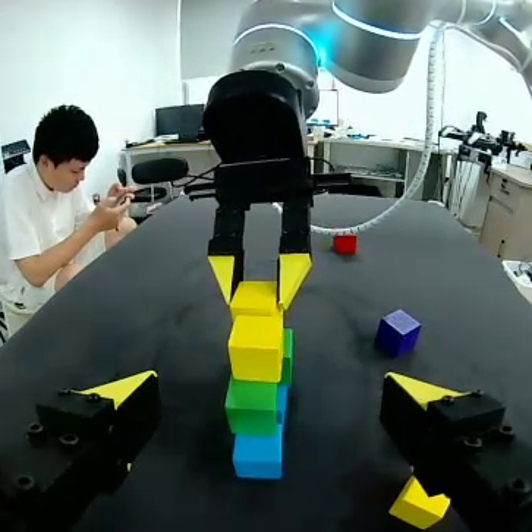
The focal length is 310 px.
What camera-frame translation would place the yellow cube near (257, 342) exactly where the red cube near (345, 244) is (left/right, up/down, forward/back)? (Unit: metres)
right 0.12, up 0.08, forward 0.29

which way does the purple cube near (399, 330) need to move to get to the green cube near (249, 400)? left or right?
left

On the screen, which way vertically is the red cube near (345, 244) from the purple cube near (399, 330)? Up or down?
up

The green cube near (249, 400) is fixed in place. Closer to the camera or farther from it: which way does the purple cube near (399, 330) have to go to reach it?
closer

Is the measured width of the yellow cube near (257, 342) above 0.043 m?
no

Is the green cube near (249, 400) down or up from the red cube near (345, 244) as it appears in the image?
down

